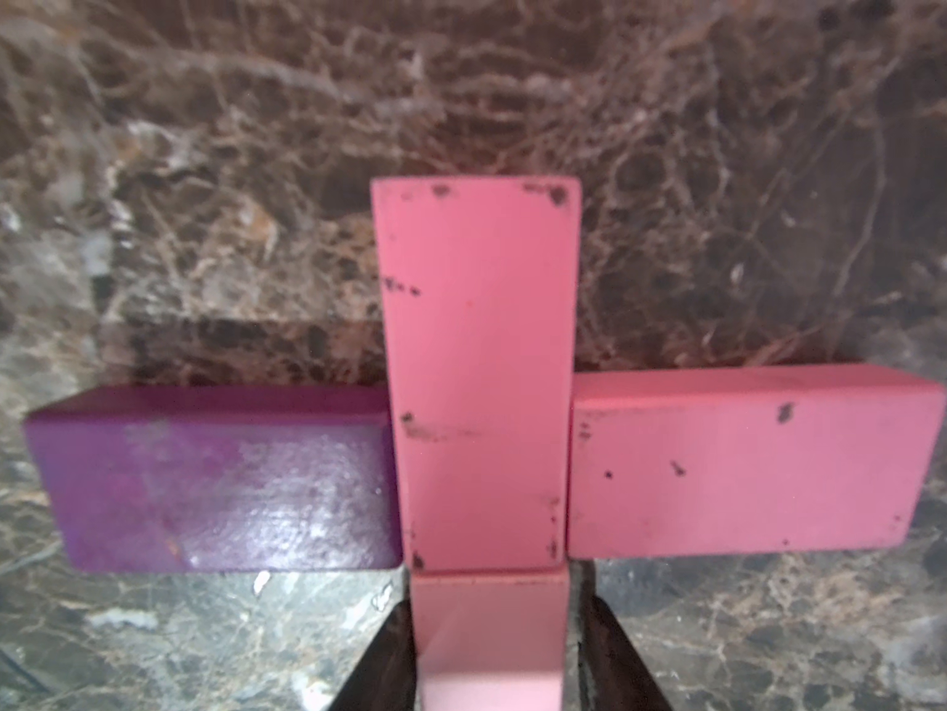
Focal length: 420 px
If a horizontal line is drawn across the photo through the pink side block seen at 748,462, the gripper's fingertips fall below it.
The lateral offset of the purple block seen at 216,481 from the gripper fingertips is 4.8 cm left.
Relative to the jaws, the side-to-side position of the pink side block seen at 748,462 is 4.2 cm right.
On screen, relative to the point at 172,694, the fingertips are higher.
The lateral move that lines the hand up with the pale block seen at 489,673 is 0.2 cm left.
